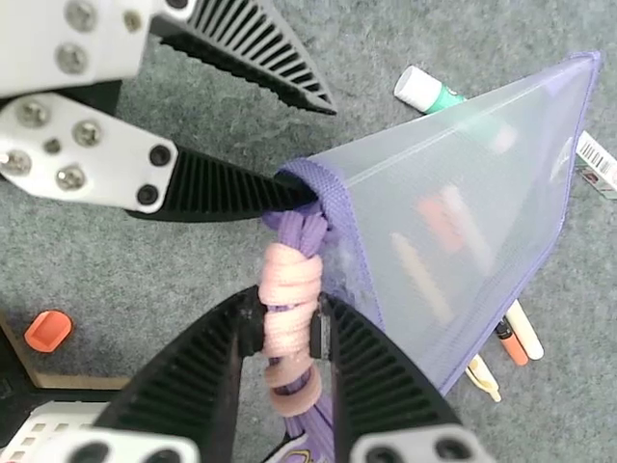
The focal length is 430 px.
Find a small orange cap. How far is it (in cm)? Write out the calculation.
Pixel: (47, 331)
Edge pixels: (35, 317), (61, 343)
Apparent size = √((61 − 35)² + (343 − 317)²) = 37 px
Physical size ≈ 1.9 cm
Distance = focal length × physical size / apparent size = 430 × 1.9 / 37 = 22.1 cm
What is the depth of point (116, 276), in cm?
24.3
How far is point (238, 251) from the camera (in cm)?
25.7
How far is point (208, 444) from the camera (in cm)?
7.9
